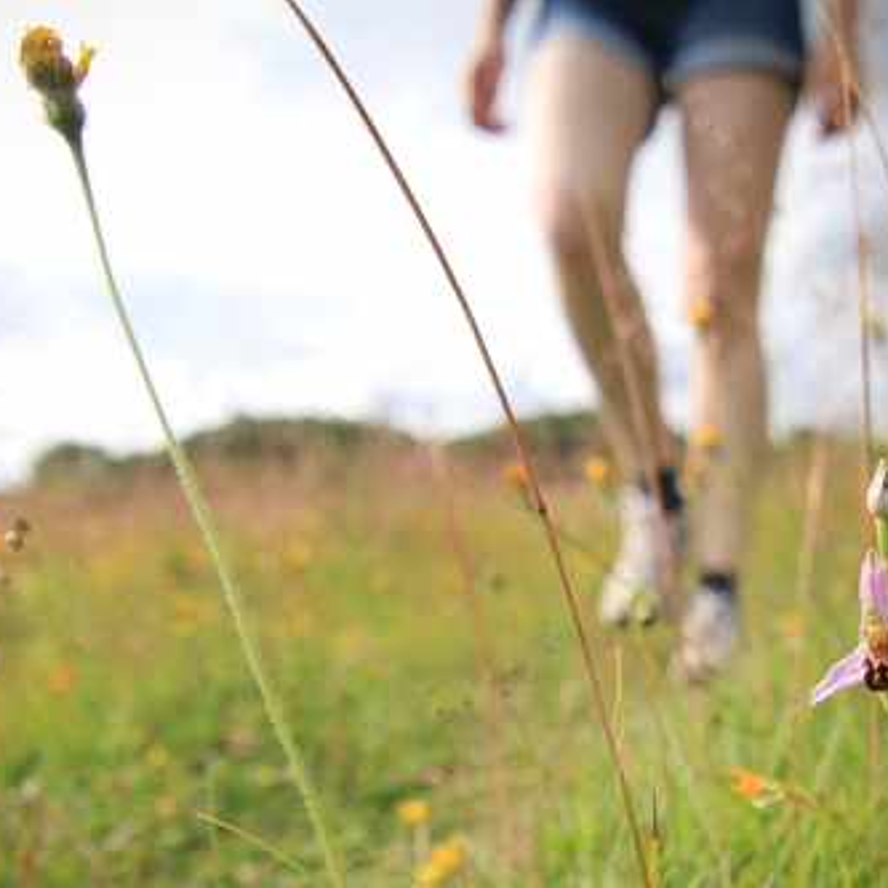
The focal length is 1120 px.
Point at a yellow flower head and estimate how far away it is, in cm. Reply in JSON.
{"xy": [54, 78], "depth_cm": 21.8}
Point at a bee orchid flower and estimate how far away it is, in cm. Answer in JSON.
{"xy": [884, 646], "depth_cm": 20.1}
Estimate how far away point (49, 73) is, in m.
0.218
